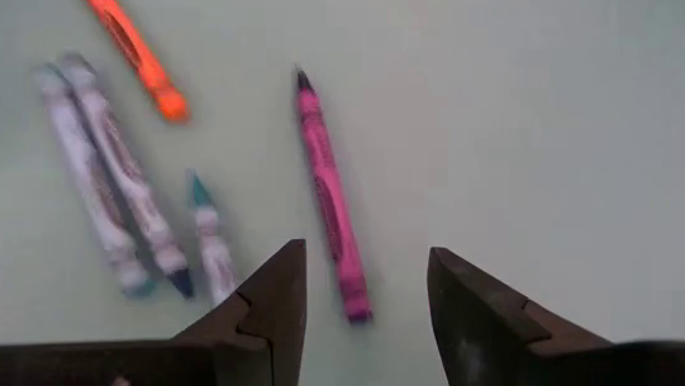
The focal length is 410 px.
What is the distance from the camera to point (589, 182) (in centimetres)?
16.4

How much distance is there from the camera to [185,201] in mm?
139

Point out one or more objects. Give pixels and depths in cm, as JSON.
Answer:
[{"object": "purple crayon", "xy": [329, 200], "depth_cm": 14.1}]

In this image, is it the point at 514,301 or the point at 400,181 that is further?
the point at 400,181

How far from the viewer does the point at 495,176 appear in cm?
15.9

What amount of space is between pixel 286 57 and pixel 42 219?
0.101 meters

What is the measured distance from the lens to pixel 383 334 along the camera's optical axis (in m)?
0.137

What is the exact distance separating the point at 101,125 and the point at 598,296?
0.185 m

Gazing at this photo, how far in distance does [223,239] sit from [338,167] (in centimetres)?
4.8

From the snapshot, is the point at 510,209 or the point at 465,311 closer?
the point at 465,311

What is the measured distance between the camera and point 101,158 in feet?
0.444

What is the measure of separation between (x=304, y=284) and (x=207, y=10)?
0.400 feet

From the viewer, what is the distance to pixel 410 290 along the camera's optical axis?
0.468 ft

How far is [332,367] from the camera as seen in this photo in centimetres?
13.2

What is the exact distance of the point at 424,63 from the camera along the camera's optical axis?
16.7cm

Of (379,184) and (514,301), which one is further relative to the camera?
(379,184)

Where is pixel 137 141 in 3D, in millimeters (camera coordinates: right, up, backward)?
(-72, 18, -141)

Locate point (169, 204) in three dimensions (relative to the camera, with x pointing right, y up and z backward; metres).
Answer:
(-0.059, -0.004, -0.138)
